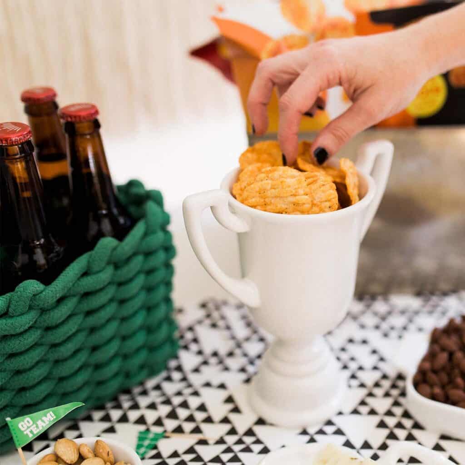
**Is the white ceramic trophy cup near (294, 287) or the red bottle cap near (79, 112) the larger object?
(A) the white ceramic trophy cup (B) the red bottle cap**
A

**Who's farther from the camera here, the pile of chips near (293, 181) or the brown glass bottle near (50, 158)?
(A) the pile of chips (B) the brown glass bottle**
B

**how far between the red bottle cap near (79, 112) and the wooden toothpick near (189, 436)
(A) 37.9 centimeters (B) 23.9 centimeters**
B

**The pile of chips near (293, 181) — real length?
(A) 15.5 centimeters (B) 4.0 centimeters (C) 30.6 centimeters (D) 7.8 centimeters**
D

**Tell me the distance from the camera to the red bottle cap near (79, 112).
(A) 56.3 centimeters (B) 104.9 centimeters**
A

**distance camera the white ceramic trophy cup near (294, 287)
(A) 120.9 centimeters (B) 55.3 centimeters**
B

